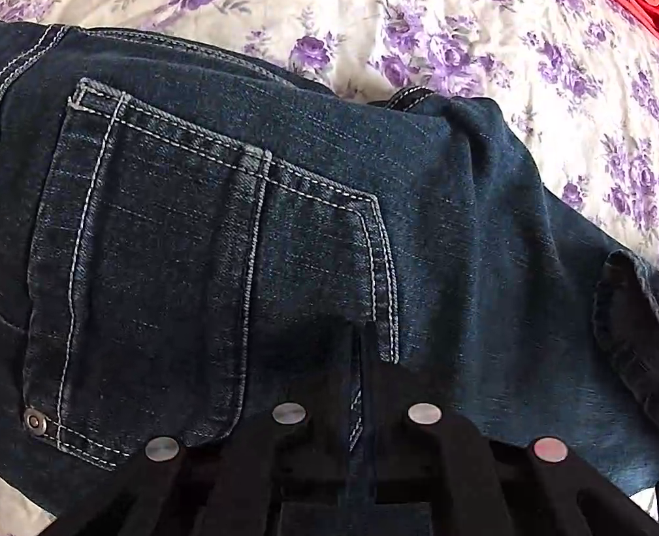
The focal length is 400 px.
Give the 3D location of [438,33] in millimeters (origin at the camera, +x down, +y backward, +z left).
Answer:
(-119, -173, -54)

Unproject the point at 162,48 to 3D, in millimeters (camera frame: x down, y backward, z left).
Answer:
(-75, -116, 60)

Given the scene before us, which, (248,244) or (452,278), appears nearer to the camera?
(248,244)

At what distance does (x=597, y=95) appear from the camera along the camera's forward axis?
20.0 centimetres

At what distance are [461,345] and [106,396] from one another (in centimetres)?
11.8

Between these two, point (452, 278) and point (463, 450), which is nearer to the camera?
point (463, 450)

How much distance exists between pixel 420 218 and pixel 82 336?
115 mm

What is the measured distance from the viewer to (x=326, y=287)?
11.9 centimetres

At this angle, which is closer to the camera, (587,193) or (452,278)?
(452,278)

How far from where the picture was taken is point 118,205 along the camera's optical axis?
0.319ft

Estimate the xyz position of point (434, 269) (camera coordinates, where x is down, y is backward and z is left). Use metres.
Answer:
(0.001, -0.136, -0.036)

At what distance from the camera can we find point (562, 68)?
19.6 centimetres

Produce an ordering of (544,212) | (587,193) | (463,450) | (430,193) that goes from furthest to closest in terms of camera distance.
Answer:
1. (587,193)
2. (544,212)
3. (430,193)
4. (463,450)

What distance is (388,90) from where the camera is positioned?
160 mm

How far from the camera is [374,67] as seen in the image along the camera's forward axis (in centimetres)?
15.7

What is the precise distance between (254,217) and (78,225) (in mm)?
50

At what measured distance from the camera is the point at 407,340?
13.1 centimetres

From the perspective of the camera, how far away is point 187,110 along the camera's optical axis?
102 mm

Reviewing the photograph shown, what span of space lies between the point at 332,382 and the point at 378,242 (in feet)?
0.171

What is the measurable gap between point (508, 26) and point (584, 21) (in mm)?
96

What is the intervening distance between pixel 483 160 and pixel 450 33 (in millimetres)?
85

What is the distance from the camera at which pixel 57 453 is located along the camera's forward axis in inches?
3.68

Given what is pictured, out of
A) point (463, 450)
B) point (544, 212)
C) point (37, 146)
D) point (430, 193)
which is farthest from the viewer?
point (544, 212)
